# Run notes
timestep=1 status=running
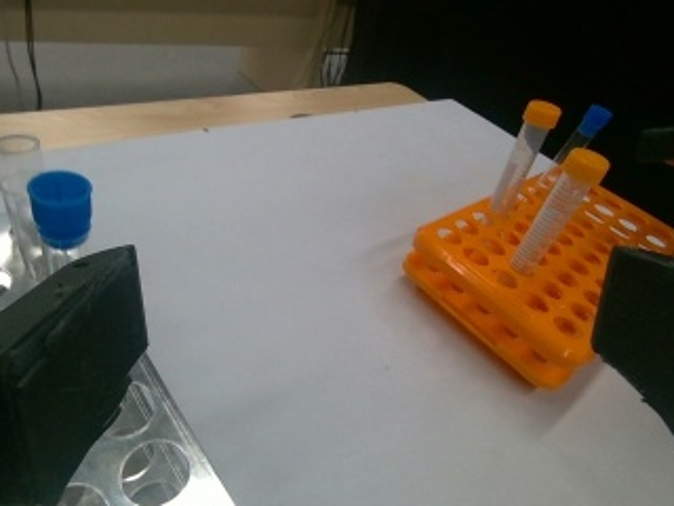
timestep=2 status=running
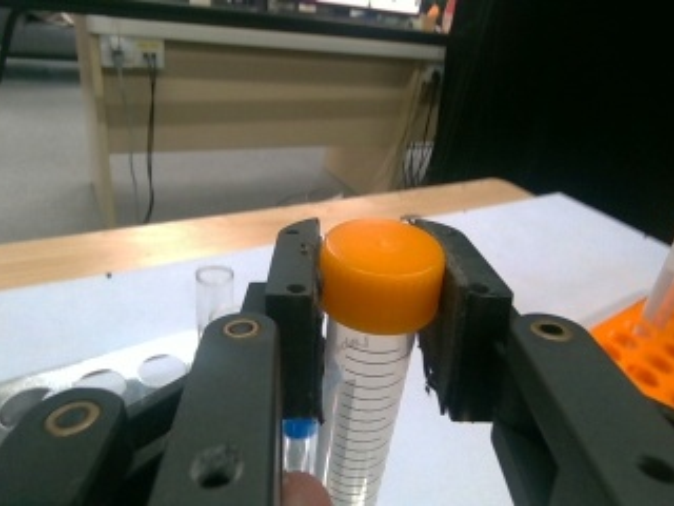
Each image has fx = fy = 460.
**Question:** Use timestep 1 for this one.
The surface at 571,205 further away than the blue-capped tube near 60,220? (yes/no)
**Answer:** Yes.

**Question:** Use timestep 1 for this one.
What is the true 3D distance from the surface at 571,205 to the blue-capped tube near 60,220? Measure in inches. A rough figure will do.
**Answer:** 10 in.

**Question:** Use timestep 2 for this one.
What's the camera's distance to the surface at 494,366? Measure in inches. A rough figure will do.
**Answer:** 3 in.

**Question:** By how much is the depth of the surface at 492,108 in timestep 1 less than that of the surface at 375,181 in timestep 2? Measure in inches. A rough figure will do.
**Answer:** 32 in.

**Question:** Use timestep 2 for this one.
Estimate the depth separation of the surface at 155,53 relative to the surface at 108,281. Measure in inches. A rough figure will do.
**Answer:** 40 in.

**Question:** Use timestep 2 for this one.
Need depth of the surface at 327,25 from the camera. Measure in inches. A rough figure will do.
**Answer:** 52 in.

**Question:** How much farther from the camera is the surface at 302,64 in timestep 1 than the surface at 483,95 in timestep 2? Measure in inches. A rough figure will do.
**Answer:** 18 in.

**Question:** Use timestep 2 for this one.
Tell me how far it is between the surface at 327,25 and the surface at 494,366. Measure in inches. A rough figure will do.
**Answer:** 55 in.

